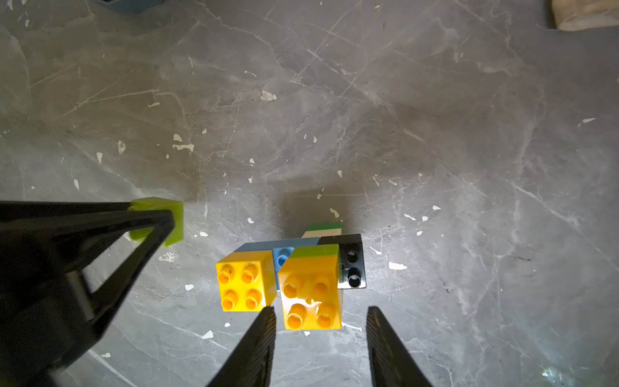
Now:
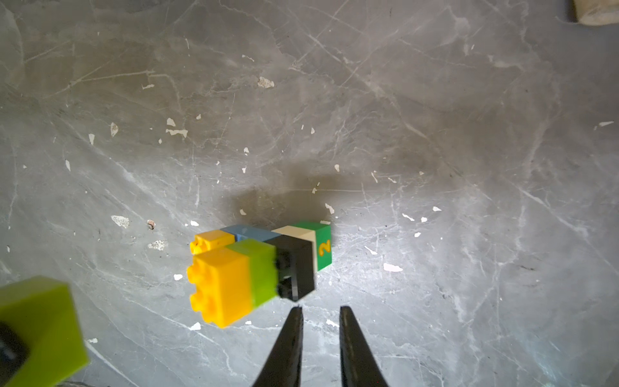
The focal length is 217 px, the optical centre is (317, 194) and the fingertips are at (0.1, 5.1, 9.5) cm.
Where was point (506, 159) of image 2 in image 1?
[498, 158]
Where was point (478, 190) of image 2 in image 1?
[475, 188]
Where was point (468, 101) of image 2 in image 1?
[460, 104]
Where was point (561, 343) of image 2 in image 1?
[560, 329]
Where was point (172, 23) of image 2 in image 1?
[175, 43]
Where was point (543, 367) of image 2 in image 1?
[545, 353]
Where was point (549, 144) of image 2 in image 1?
[538, 142]
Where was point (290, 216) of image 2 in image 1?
[296, 222]
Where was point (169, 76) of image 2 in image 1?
[174, 94]
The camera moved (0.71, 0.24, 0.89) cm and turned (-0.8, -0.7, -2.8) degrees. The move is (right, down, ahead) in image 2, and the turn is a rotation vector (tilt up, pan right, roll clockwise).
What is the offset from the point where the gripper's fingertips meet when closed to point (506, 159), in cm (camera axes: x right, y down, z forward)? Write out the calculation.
Same point in image 1: (498, 158)
Lens distortion: small
Corrected for the turn = (498, 158) rotated by (0.8, 0.7, 2.8) degrees = (505, 164)
Parallax in y = 164 - 159 = 5 px, too small to triangulate
Depth by eye: about 17.6 cm
Right of the camera: about 15.4 cm
Down from the camera: about -2.6 cm
From the fingertips = (right, down, depth) - fingertips = (15.4, -2.6, 17.6) - (0.1, 5.1, 9.5) = (15.3, -7.7, 8.1) cm
Would the fingertips close on that exact spot? no
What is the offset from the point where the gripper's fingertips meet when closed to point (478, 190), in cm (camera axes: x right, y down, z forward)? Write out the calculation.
Same point in image 1: (475, 188)
Lens distortion: small
Corrected for the turn = (475, 188) rotated by (0.8, 0.7, 2.8) degrees = (479, 193)
Parallax in y = 193 - 190 = 3 px, too small to triangulate
Depth by eye: about 18.1 cm
Right of the camera = (x - centre x) * depth / focal length = (478 - 317) * 18.1 / 217 = 13.4 cm
Down from the camera = (y - centre y) * depth / focal length = (190 - 194) * 18.1 / 217 = -0.3 cm
From the fingertips = (right, down, depth) - fingertips = (13.4, -0.3, 18.1) - (0.1, 5.1, 9.5) = (13.3, -5.4, 8.6) cm
Would the fingertips close on that exact spot? no
